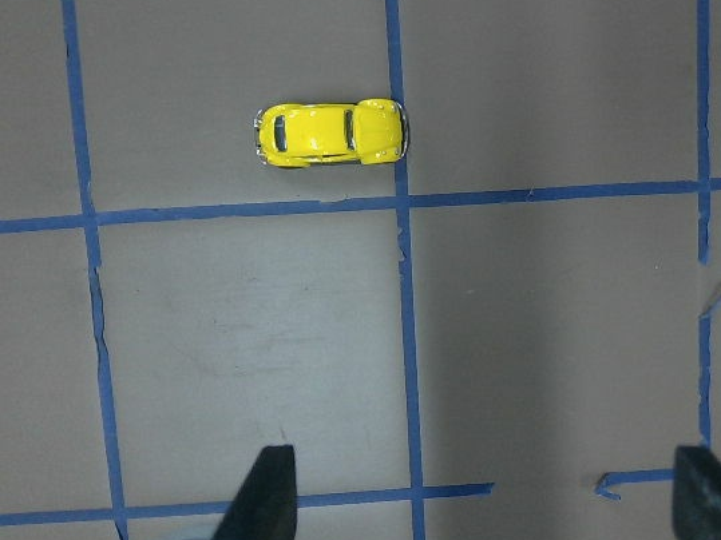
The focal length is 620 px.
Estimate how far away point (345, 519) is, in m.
0.506
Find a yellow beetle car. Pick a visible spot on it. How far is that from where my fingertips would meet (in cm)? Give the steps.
Where the fingertips would meet: at (479, 461), depth ≈ 16.0 cm
Yellow beetle car: at (367, 132), depth ≈ 44.6 cm
Ahead = object depth - fingertip depth = 44.6 - 16.0 = 28.6 cm
Right of the fingertips ≈ -5.9 cm
Down from the fingertips ≈ -13.4 cm
Straight-line distance = √(ahead² + right² + down²) = √(28.6² + (-5.9)² + (-13.4)²) = 32.1 cm
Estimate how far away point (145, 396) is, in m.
0.488
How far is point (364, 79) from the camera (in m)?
0.475
